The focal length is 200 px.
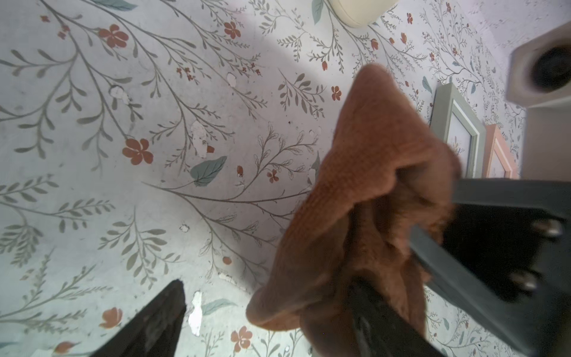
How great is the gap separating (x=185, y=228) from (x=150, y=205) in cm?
2.8

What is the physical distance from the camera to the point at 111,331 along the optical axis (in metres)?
0.125

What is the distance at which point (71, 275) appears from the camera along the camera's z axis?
11.8 cm

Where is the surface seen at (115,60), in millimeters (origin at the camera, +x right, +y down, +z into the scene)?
(-105, -73, 134)

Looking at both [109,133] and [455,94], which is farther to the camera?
[455,94]

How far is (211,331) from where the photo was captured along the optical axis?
0.496 ft

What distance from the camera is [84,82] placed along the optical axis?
126 mm

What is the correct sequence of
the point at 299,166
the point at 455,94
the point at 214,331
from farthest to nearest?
the point at 455,94
the point at 299,166
the point at 214,331

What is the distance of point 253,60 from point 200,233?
0.149 metres

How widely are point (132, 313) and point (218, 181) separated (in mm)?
99

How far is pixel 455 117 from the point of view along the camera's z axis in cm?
32.3

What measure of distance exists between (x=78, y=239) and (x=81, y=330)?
0.051m

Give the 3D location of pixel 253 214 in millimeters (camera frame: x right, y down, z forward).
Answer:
(-17, 31, 173)

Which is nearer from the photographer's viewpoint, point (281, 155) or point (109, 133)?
point (109, 133)

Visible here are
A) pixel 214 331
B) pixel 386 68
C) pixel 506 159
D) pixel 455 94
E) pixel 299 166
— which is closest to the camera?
pixel 214 331

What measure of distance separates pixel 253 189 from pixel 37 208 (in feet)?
0.433

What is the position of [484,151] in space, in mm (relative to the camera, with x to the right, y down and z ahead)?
(393, -44, 369)

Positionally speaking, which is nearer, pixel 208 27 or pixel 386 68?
pixel 208 27

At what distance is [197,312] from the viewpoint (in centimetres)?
14.8

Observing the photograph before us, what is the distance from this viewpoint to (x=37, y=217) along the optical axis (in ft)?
0.369

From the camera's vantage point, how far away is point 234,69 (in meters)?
0.175

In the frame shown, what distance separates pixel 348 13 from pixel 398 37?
127mm

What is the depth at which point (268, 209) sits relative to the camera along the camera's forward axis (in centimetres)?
18.0
